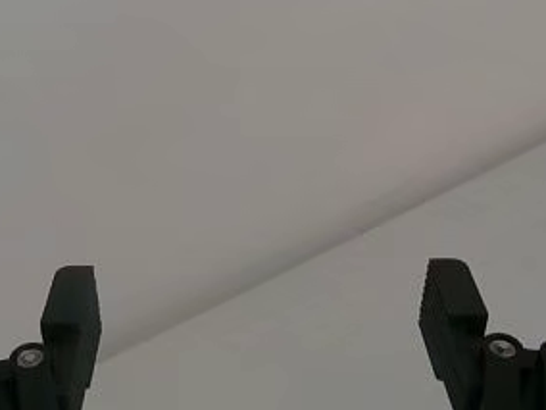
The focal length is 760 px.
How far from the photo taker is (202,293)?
38.4 centimetres

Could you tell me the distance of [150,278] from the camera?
0.366m

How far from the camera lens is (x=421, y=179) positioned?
419 mm

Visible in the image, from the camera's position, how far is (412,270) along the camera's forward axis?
337mm

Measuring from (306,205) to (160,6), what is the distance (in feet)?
0.428

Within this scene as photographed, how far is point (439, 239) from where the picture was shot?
0.352 metres

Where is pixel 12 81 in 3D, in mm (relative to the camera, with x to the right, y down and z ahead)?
(-104, -49, 298)

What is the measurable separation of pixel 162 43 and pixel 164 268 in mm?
110

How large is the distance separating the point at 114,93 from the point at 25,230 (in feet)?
0.235

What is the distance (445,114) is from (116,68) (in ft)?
0.598

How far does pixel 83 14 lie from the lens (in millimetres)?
299

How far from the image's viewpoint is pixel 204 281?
381 mm

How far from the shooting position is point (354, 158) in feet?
1.291

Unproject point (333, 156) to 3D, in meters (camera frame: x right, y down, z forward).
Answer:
(0.030, -0.024, 0.387)

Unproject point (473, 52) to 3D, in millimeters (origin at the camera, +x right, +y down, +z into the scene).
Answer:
(104, -79, 398)

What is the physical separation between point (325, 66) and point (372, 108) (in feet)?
0.123

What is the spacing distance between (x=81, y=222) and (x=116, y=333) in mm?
66

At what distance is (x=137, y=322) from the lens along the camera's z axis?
0.373m
